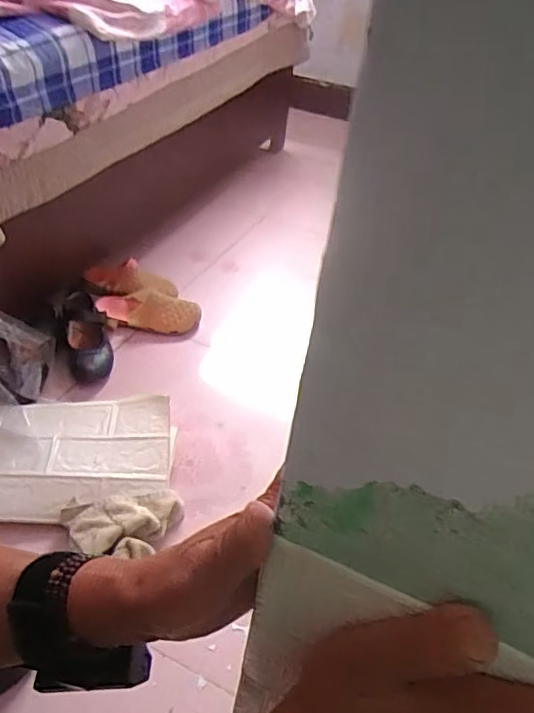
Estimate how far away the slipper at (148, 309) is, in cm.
131.6
